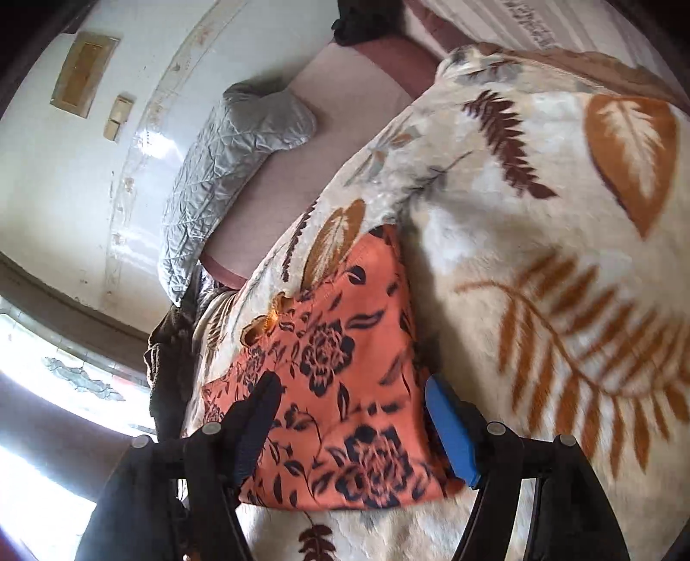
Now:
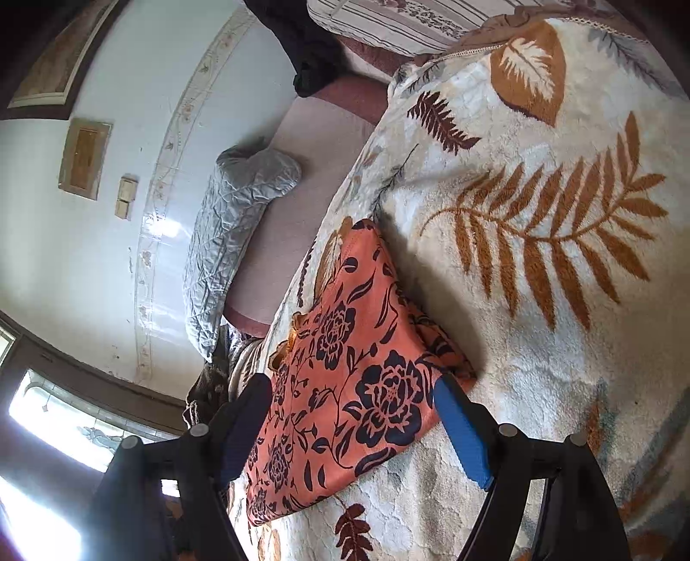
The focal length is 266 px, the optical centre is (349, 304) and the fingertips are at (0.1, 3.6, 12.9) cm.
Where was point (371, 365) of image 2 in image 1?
[366, 425]
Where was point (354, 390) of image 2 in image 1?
[342, 440]
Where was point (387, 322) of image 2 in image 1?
[395, 390]
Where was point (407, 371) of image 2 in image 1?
[398, 456]
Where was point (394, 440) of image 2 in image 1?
[376, 505]
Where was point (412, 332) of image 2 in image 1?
[421, 426]
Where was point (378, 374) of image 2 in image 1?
[372, 437]
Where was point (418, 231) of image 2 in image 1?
[454, 285]
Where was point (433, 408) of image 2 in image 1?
[416, 500]
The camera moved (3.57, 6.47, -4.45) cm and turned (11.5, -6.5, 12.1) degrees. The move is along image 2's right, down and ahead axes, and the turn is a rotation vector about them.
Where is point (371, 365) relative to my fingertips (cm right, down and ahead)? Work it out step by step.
In image 1: (366, 425)
Lens distortion: small
With the camera's turn undone = (366, 425) rotated by (-11.5, 6.5, -12.1) degrees = (436, 489)
Disparity in y = 489 − 365 = 124 px
Pixels from centre = 489 − 304 = 185 px
Depth = (focal length × move down − pixels from centre × move ahead) / disparity = (266 × 6.47 − 185 × (-4.45)) / 124 = (1721.02 − (-823.25)) / 124 = 2544.27 / 124 = 20.5 cm
Right of the camera ≈ 1.7 cm
Down from the camera ≈ 4.9 cm
From the fingertips = (right, down, depth) − fingertips = (1.7, 4.9, 20.5) − (0.1, 3.6, 12.9) = (1.6, 1.3, 7.6) cm
Between the fingers? no
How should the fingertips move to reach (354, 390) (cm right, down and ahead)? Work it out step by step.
In image 1: (342, 440)
Lens distortion: too large to triangulate
Depth by eye ≈ 20.7 cm
Right of the camera ≈ 0.3 cm
Down from the camera ≈ 7.0 cm
From the fingertips = (right, down, depth) − fingertips = (0.3, 7.0, 20.7) − (0.1, 3.6, 12.9) = (0.2, 3.4, 7.8) cm
Between the fingers? no
